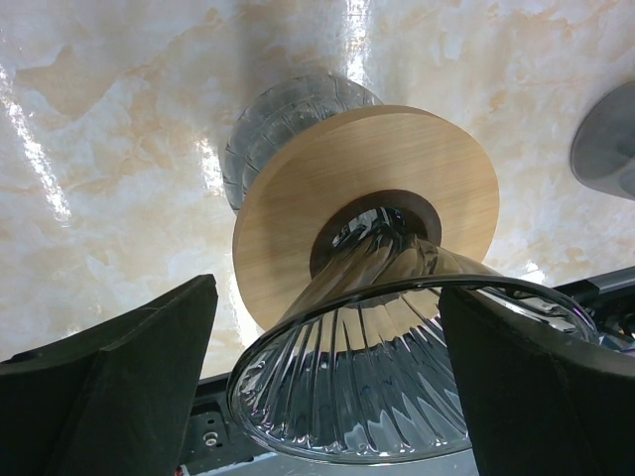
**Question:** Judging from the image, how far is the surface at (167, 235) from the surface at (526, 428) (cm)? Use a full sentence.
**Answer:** A straight line from the surface at (167, 235) to the surface at (526, 428) would be 22.6 cm long.

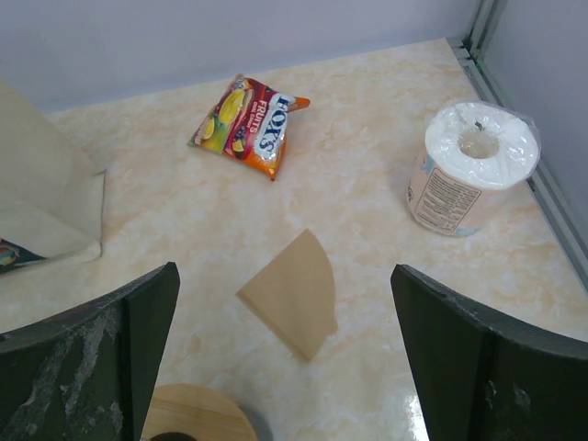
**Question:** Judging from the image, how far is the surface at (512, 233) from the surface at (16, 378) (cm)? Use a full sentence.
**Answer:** A straight line from the surface at (512, 233) to the surface at (16, 378) would be 47.3 cm long.

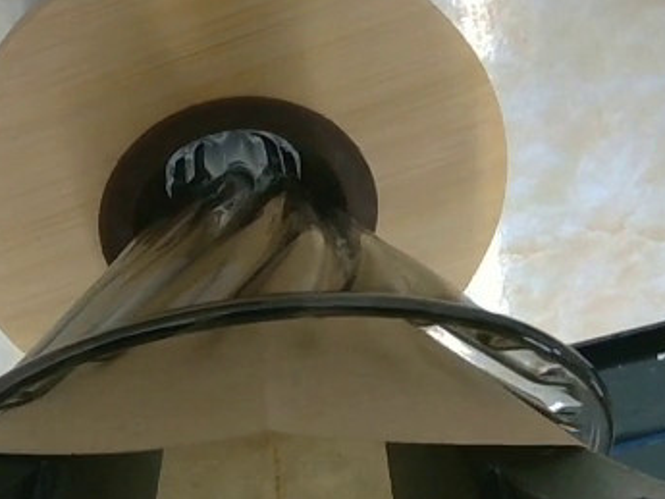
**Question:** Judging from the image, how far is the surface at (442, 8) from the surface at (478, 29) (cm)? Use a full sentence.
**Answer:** A straight line from the surface at (442, 8) to the surface at (478, 29) would be 1.7 cm long.

